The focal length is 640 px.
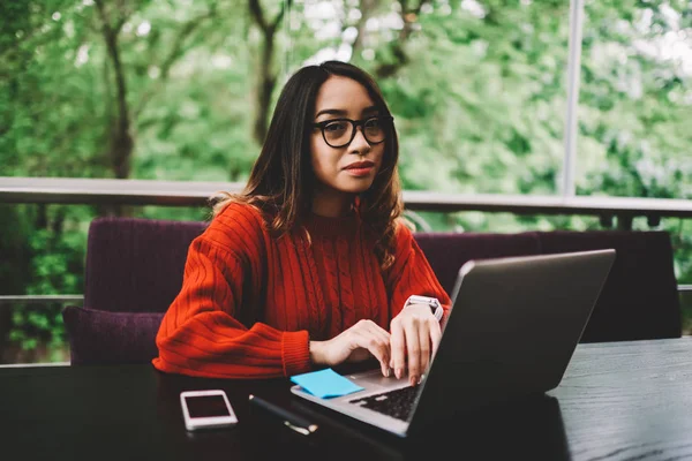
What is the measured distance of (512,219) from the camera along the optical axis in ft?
13.5

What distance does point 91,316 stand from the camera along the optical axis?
5.14 feet

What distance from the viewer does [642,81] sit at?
3.78 meters

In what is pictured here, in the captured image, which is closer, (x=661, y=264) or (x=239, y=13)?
(x=661, y=264)

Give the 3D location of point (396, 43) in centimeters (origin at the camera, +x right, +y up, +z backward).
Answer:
(31, 118, -400)

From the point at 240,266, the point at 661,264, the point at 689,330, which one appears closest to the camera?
the point at 240,266

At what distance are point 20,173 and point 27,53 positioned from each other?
0.60 meters

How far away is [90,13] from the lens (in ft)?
11.2

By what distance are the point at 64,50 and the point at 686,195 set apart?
11.6 ft

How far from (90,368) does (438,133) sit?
3.38 m

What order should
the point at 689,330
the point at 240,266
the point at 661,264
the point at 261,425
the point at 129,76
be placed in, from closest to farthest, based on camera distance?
the point at 261,425, the point at 240,266, the point at 661,264, the point at 689,330, the point at 129,76

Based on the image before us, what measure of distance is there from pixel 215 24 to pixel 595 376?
3219 mm

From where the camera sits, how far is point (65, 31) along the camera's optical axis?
331cm

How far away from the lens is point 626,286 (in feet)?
7.48

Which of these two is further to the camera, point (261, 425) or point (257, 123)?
point (257, 123)

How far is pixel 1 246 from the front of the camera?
2943 mm

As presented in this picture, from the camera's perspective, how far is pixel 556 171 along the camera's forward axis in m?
4.23

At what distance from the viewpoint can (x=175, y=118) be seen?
3.91 meters

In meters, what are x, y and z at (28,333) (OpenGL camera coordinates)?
(-1.40, -0.46, -2.82)

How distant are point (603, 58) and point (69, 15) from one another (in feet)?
9.86

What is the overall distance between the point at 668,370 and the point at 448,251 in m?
0.91

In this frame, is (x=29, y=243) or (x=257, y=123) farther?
(x=257, y=123)

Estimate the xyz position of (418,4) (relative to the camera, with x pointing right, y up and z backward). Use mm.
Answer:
(452, 1422, -4004)
